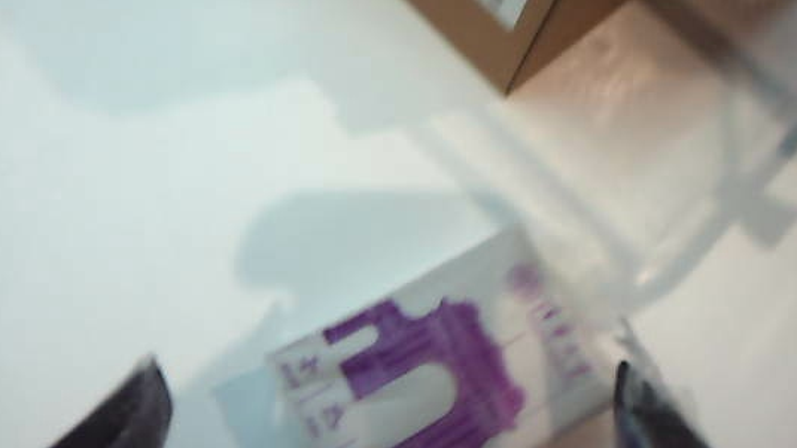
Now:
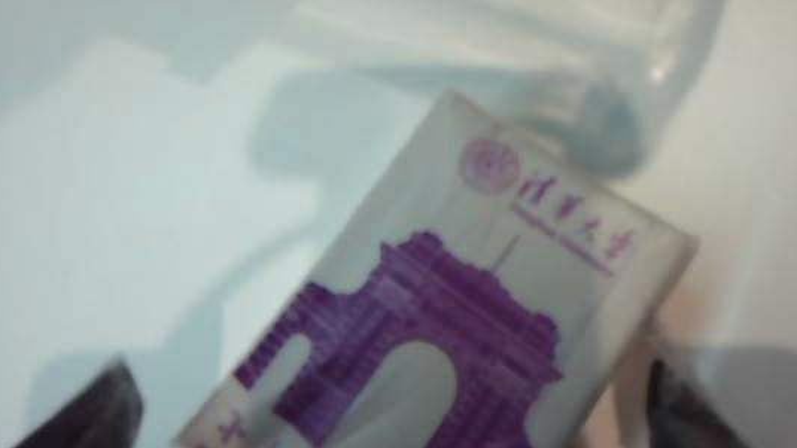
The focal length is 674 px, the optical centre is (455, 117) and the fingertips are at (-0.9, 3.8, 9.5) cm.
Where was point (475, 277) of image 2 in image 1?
[490, 345]
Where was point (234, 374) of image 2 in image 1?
[323, 332]
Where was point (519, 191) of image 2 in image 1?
[536, 307]
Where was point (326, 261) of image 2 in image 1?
[404, 291]
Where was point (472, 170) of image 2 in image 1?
[513, 281]
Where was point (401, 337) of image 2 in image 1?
[432, 358]
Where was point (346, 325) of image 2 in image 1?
[402, 335]
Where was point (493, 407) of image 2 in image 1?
[469, 427]
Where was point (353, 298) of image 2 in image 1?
[413, 321]
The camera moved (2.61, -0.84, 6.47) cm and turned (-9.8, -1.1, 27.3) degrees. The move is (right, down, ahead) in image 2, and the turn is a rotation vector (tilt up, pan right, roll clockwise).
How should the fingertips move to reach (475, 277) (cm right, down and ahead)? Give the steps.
Same point in image 1: (490, 345)
Lens distortion: small
Without the rotation = (490, 345) rotated by (9.8, 1.1, -27.3) degrees = (572, 185)
Parallax in x = 572 - 475 = 97 px
Pixels from centre = 572 - 455 = 117 px
Depth = (focal length × move right - pixels from centre × move ahead) / parallax = (674 × 2.61 - 117 × 6.47) / 97 = (1759.14 - 756.99) / 97 = 1002.15 / 97 = 10.3 cm
Right of the camera = (x - centre x) × depth / focal length = (475 - 455) × 10.3 / 674 = 0.3 cm
Down from the camera = (y - centre y) × depth / focal length = (277 - 117) × 10.3 / 674 = 2.4 cm
Offset = (right, down, depth) - fingertips = (0.3, 2.4, 10.3) - (-0.9, 3.8, 9.5) = (1.2, -1.4, 0.8) cm
Would closing now pinch that exact spot? maybe
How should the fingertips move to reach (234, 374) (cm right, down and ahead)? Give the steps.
Same point in image 1: (323, 332)
Lens distortion: small
Without the rotation = (323, 332) rotated by (9.8, 1.1, -27.3) degrees = (423, 245)
Parallax in x = 423 - 234 = 189 px
Pixels from centre = 423 - 455 = -32 px
Depth = (focal length × move right - pixels from centre × move ahead) / parallax = (674 × 2.61 - (-32) × 6.47) / 189 = (1759.14 - (-207.04)) / 189 = 1966.18 / 189 = 10.4 cm
Right of the camera = (x - centre x) × depth / focal length = (234 - 455) × 10.4 / 674 = -3.4 cm
Down from the camera = (y - centre y) × depth / focal length = (374 - 117) × 10.4 / 674 = 4.0 cm
Offset = (right, down, depth) - fingertips = (-3.4, 4.0, 10.4) - (-0.9, 3.8, 9.5) = (-2.5, 0.2, 0.9) cm
Would closing now pinch that exact spot? maybe
